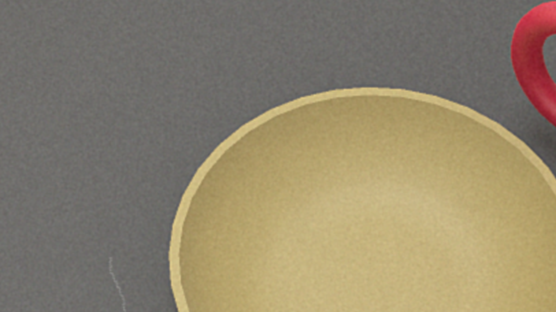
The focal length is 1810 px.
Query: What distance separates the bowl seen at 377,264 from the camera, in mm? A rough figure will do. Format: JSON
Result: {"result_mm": 577}
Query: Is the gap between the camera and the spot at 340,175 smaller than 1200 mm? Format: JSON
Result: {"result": true}
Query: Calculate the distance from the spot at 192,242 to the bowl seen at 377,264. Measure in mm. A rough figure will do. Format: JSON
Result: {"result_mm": 60}
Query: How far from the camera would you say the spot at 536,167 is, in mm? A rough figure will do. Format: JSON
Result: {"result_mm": 570}
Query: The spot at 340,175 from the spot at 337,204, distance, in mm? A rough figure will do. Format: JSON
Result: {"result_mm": 10}
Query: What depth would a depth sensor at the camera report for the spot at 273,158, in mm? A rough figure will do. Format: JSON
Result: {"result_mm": 585}
